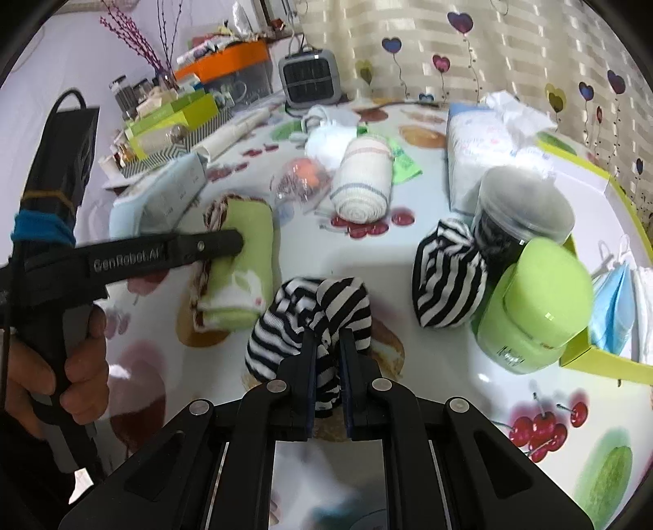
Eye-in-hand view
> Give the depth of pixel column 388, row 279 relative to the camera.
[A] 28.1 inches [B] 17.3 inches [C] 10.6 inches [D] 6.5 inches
D
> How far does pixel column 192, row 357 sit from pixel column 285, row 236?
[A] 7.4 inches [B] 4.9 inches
B
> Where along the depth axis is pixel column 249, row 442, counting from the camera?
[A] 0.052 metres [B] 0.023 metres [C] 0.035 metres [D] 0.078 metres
A
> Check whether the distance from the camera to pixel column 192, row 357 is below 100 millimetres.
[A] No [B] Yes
A
